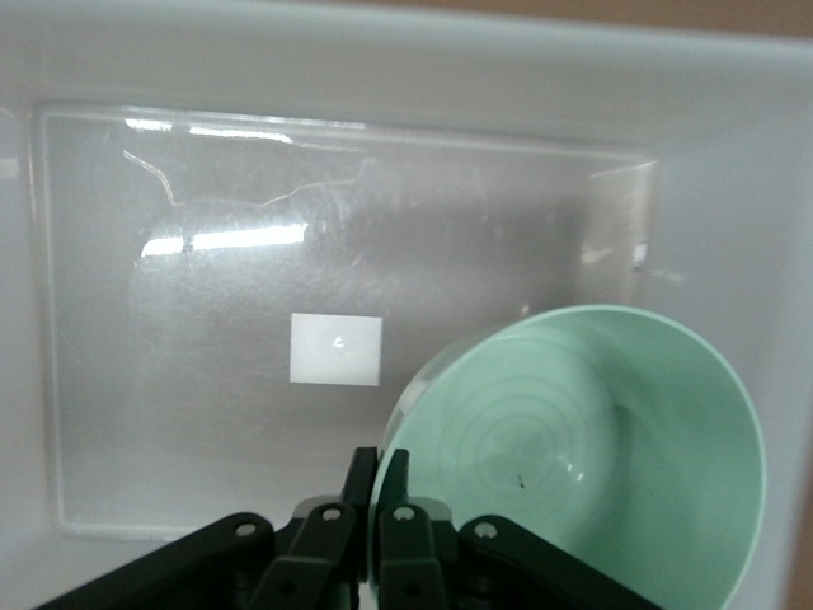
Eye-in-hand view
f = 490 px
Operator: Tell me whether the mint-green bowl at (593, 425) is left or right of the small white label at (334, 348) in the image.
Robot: right
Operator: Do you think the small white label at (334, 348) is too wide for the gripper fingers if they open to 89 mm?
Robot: no
